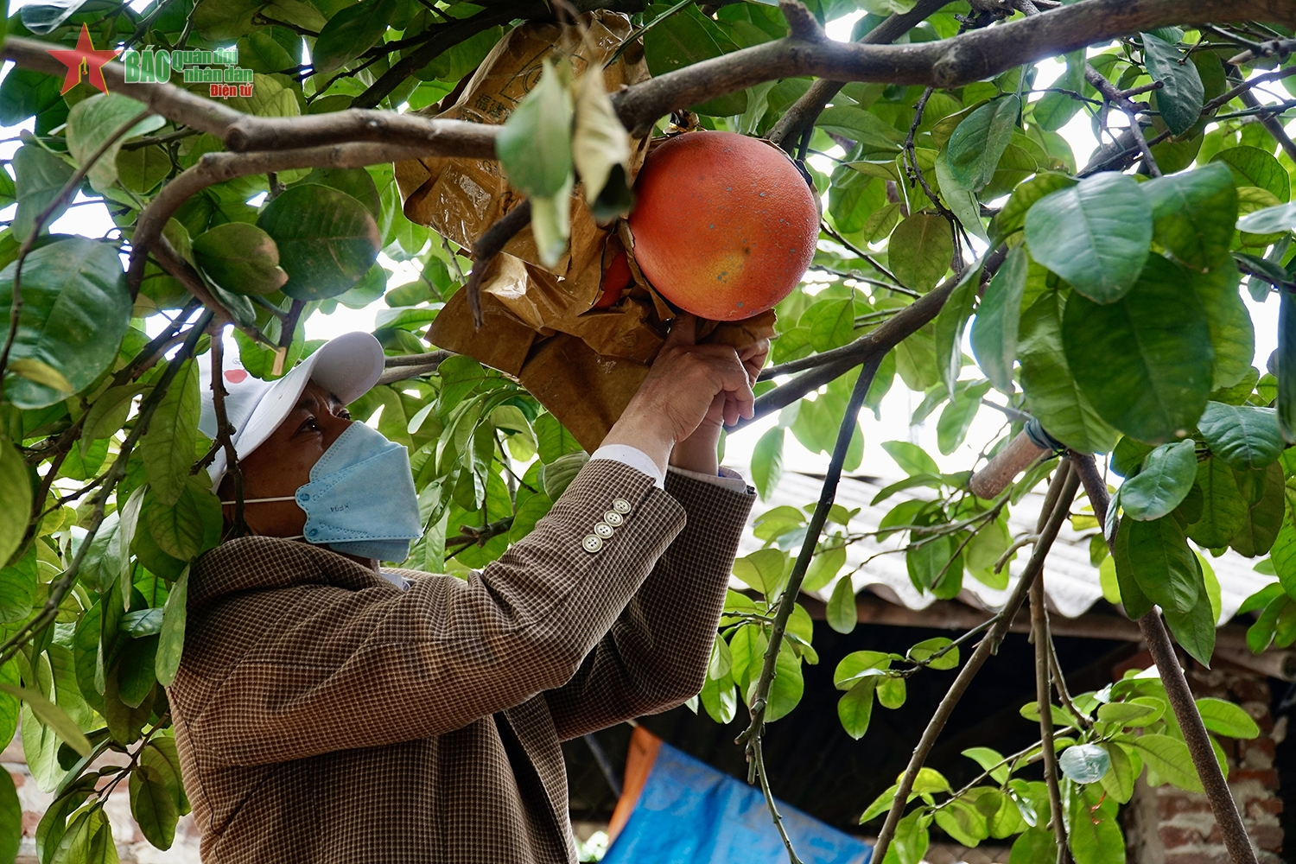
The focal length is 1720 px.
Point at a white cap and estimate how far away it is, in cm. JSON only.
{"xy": [284, 393], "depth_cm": 184.5}
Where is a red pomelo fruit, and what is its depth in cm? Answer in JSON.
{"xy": [722, 225], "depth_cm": 138.8}
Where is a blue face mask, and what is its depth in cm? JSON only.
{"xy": [360, 498], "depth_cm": 185.8}
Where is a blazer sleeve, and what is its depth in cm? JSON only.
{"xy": [420, 635], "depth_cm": 159.6}
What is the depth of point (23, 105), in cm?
158.9
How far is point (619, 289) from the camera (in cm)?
154.8
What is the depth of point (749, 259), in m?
1.404
